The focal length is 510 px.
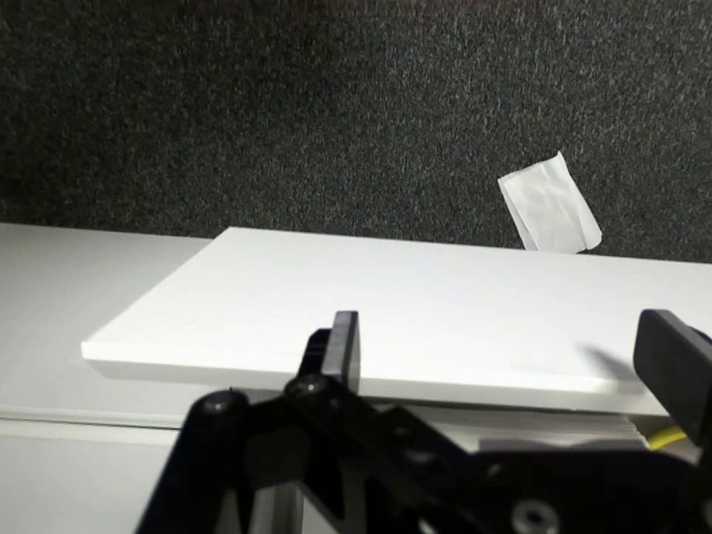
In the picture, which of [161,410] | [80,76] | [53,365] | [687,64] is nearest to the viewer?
[161,410]

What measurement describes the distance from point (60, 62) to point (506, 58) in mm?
807

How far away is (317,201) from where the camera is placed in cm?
100.9

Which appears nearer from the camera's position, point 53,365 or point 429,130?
point 53,365

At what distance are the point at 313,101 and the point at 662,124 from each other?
2.170 ft

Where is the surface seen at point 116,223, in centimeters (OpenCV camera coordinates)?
(-47.3, -8.6, 105.0)

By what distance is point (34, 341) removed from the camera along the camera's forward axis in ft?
1.713

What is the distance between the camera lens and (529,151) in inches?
37.52

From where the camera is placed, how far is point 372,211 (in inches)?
39.65

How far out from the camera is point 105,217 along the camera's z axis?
1.047 m

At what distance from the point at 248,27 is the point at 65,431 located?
2.491ft

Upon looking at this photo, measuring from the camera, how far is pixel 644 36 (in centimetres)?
87.8

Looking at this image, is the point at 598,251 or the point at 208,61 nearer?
the point at 208,61

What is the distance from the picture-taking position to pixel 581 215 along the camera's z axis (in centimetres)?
96.5

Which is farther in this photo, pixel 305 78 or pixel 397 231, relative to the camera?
pixel 397 231

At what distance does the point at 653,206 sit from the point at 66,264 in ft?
3.373

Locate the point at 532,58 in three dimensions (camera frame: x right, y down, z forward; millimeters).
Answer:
(323, -380, 903)

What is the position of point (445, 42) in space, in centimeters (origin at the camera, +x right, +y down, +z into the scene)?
(16.2, -40.5, 90.4)

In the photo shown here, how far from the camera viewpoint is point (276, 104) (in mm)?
958

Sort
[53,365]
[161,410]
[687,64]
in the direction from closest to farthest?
1. [161,410]
2. [53,365]
3. [687,64]

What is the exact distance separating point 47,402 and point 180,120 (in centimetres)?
68.1

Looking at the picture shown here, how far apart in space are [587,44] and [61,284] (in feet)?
3.020

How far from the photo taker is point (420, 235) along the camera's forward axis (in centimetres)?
101.8
